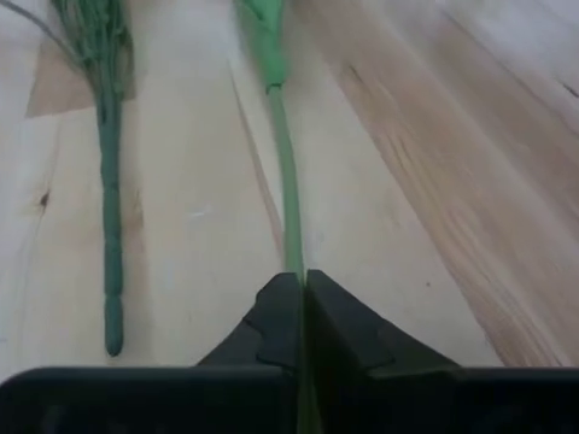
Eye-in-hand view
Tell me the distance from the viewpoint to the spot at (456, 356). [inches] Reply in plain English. Depth: 3.7 inches.
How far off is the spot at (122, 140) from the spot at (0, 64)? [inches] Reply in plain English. That's roughly 2.9 inches.
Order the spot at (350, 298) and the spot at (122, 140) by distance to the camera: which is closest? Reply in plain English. The spot at (350, 298), I think.
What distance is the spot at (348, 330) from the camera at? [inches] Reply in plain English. It's about 2.8 inches away.
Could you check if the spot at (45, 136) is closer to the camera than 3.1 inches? no
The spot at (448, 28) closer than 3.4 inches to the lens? no
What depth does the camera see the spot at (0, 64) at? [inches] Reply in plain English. Looks like 5.9 inches.
